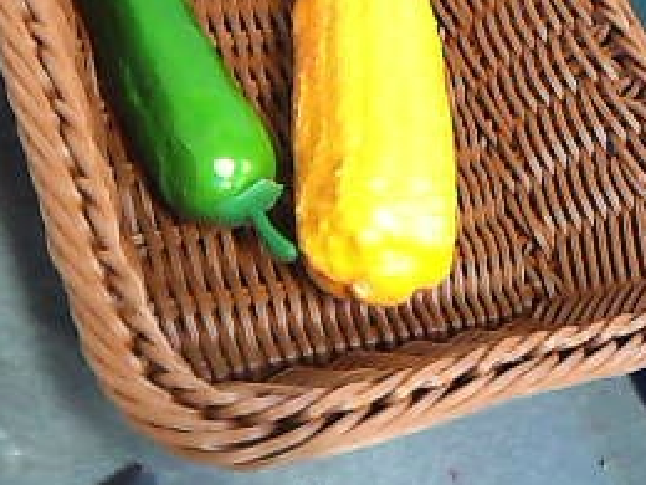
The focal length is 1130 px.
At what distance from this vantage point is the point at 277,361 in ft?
1.038

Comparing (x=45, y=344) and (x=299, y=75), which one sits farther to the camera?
(x=299, y=75)

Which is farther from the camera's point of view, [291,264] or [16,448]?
[291,264]

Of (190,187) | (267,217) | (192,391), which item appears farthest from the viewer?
(267,217)

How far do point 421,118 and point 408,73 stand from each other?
16 millimetres

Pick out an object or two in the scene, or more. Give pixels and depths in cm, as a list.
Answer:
- yellow corn (376, 118): 30.7 cm
- green vegetable (162, 55): 31.3 cm

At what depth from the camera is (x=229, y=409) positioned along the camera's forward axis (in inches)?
9.49

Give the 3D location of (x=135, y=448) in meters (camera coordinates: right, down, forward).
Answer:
(-0.048, 0.053, 0.301)

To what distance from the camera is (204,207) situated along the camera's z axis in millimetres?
303

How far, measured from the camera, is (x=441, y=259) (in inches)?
11.95

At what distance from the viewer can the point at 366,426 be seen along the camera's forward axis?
9.99 inches

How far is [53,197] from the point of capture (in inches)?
10.00

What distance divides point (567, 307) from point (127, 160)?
0.458 feet

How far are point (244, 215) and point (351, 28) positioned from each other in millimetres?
65

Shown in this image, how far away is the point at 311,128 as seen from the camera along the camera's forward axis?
31.7cm

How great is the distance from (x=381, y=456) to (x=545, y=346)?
6.7cm

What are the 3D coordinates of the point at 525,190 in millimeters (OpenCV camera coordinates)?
(67, -17, 368)

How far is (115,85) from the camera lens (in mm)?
322
